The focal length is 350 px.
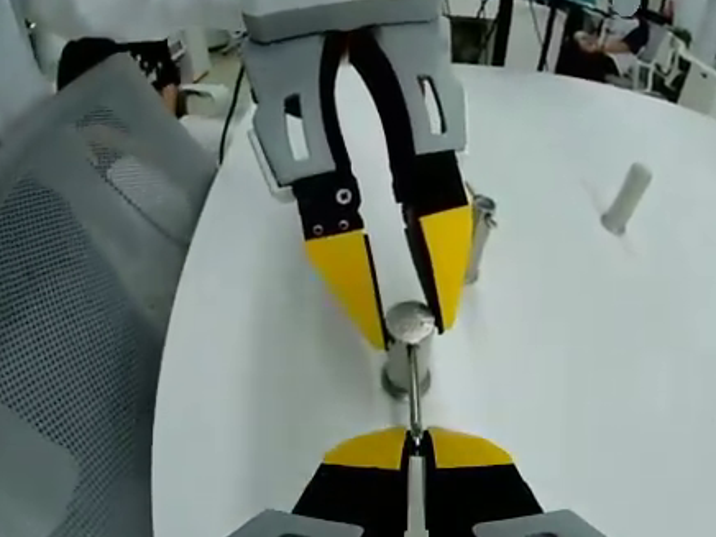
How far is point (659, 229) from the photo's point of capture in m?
0.243

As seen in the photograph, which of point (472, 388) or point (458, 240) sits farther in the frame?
point (472, 388)

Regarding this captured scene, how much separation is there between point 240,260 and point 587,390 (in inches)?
9.71

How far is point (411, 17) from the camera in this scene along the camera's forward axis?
110mm

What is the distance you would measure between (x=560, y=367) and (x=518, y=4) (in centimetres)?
204.3

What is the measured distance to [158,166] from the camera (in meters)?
0.270

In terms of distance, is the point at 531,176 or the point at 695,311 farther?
the point at 531,176

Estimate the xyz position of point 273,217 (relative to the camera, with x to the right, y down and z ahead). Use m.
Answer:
(-0.068, -0.041, 0.274)

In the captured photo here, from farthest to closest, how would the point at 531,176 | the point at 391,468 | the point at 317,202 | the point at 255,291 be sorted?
the point at 531,176 > the point at 255,291 > the point at 317,202 > the point at 391,468

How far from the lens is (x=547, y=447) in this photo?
0.147 m

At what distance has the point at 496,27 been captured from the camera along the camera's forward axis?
0.654m

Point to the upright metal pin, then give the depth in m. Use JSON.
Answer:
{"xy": [409, 342], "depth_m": 0.128}

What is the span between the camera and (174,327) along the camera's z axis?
214 mm

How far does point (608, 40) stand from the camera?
1.444m

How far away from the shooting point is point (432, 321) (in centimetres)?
13.1

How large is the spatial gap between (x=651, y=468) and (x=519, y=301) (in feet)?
0.468

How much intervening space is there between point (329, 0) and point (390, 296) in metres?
0.169

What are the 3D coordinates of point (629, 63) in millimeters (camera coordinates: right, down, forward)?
(1718, -1387, 1466)
